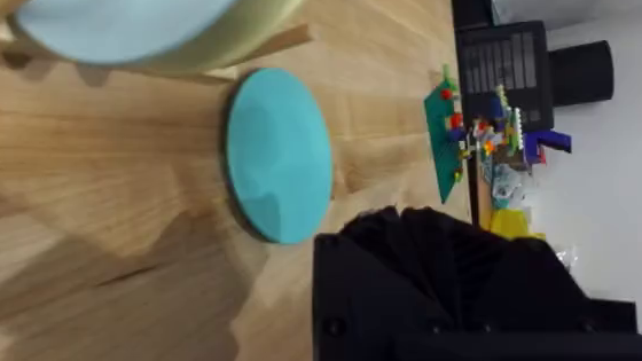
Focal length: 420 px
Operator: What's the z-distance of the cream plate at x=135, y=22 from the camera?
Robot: 11.0 centimetres
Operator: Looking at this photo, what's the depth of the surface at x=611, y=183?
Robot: 203.1 centimetres
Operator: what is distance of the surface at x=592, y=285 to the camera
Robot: 206.6 centimetres
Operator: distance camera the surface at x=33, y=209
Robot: 14.4 centimetres
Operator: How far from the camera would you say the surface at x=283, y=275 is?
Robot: 27.2 centimetres
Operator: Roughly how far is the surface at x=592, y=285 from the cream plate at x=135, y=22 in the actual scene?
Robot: 244.5 centimetres
